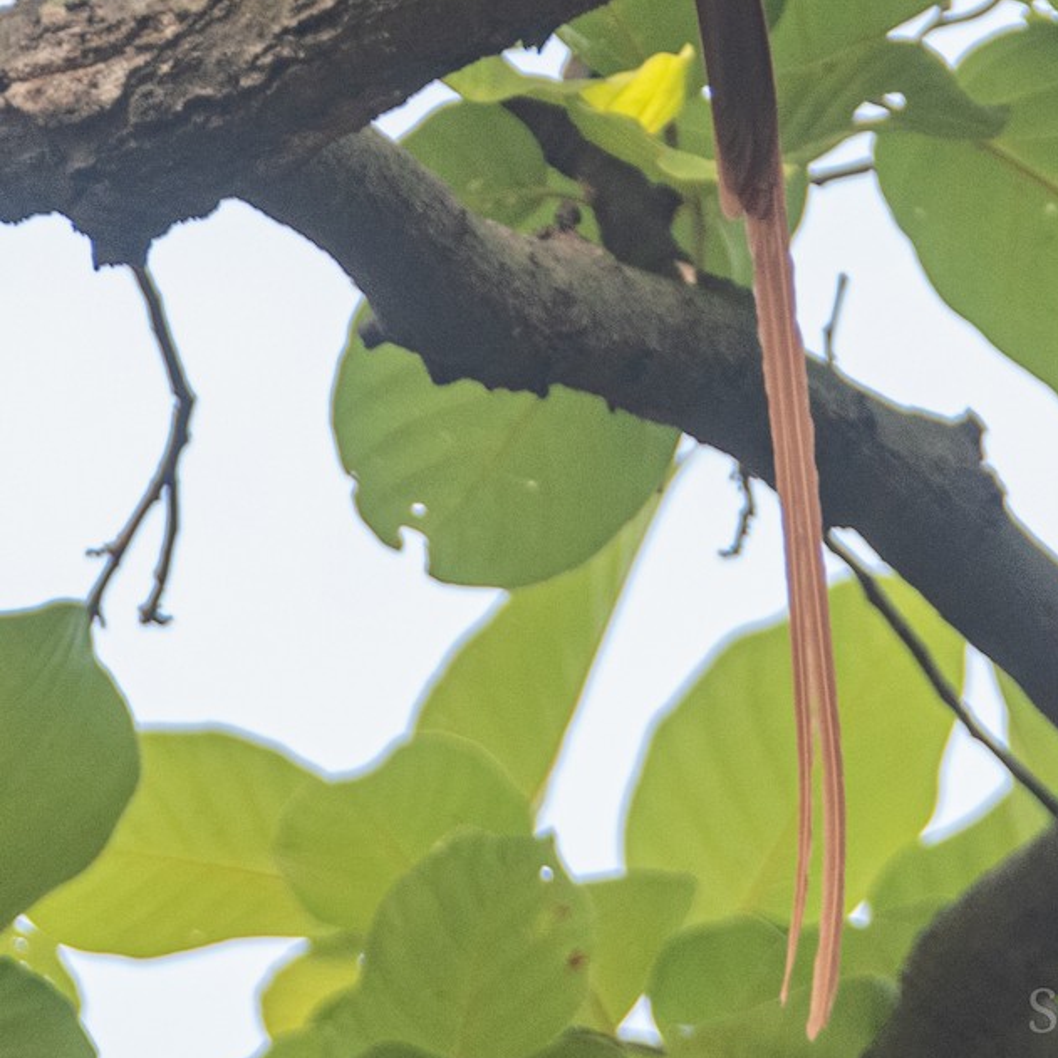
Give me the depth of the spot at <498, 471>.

663 mm

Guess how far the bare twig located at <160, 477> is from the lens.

641 mm

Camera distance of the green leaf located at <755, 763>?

660 mm

